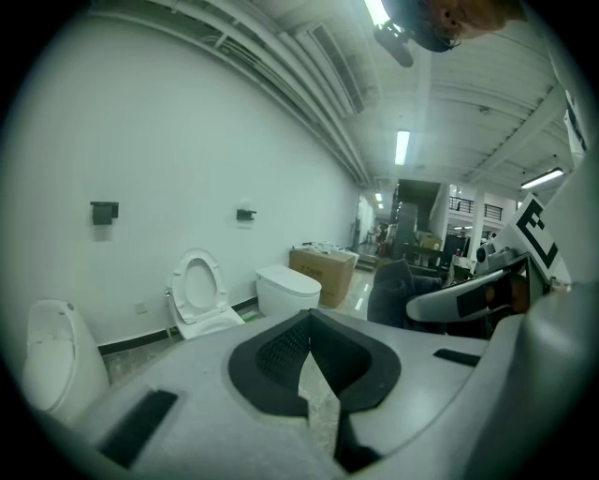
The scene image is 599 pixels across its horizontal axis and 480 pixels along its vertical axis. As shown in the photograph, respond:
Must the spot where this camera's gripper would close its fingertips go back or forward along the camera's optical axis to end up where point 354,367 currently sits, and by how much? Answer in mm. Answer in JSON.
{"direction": "back", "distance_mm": 54}

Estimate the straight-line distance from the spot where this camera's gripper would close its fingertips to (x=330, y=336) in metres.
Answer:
0.03

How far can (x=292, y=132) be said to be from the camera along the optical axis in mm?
1650

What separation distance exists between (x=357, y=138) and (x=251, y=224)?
260.4cm

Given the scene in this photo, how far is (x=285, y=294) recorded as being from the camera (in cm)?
122.2

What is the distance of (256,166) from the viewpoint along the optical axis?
1356mm

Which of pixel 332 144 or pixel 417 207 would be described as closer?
pixel 332 144

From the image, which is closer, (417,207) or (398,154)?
(398,154)

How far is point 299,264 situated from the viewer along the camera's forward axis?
6.487ft

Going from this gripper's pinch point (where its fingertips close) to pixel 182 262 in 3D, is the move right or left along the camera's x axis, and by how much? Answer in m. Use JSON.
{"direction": "left", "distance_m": 0.741}

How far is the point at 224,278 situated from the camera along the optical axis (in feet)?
4.13

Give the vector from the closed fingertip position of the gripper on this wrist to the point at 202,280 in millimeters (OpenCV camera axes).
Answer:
(-684, 214, 690)

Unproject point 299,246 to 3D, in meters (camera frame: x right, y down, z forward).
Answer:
(-0.076, 0.088, 2.181)

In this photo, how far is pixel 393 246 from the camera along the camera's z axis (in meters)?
3.66

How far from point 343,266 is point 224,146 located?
70.41 inches

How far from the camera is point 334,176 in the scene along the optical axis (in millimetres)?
2888

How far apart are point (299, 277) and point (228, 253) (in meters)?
0.76

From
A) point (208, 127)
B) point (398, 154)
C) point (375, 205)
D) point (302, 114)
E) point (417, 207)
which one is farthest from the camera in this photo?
point (375, 205)

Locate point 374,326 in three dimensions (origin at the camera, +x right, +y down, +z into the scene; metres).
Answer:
(0.041, 0.050, 0.070)

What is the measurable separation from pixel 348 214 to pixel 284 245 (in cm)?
267.7

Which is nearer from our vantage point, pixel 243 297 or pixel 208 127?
pixel 208 127

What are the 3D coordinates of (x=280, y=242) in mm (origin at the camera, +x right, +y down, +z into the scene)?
(-327, 26, 1863)

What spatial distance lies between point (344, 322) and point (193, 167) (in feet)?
4.42

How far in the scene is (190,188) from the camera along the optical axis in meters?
0.89

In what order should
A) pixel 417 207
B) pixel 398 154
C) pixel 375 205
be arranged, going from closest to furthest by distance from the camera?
pixel 398 154
pixel 417 207
pixel 375 205

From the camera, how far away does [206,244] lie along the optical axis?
1078mm

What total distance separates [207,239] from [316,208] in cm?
185.1
